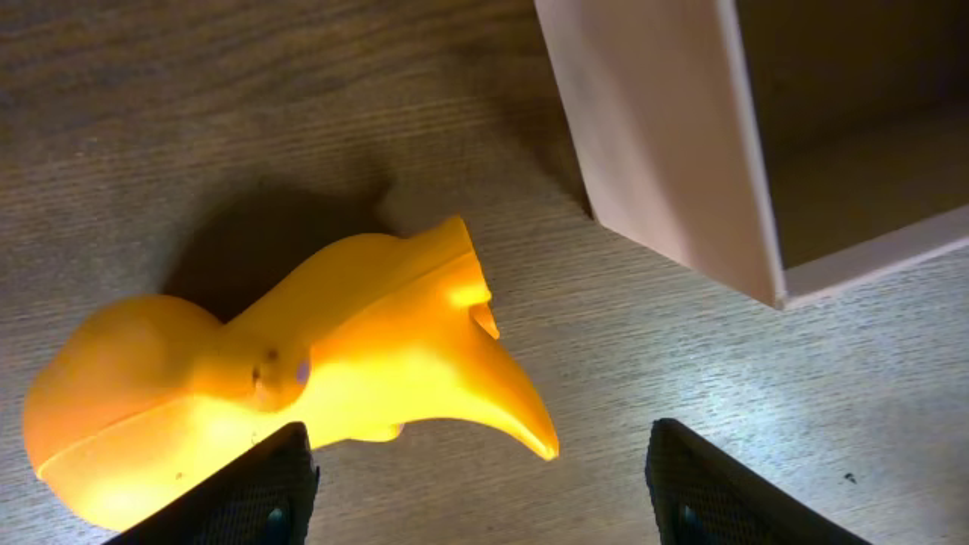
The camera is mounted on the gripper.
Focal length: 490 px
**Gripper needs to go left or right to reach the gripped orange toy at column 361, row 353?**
left

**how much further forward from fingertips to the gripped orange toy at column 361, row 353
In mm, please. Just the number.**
38

